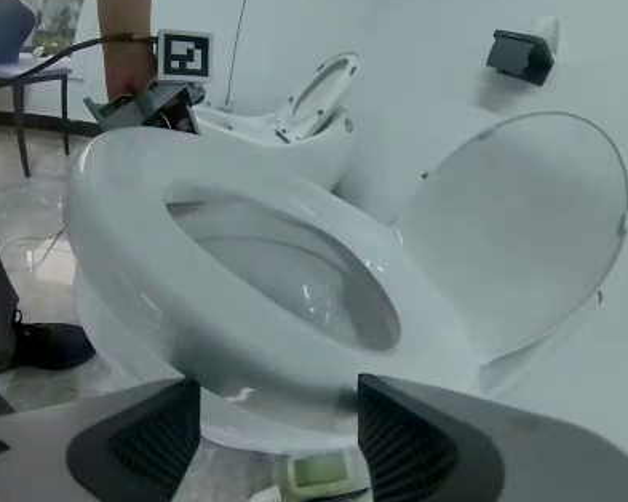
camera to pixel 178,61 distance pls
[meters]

About 0.200 meters.

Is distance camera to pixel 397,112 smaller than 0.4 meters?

Nope.

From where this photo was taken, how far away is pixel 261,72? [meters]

About 1.283 meters.

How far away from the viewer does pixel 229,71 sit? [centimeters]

About 121.8 centimeters.

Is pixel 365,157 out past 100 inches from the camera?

Nope.

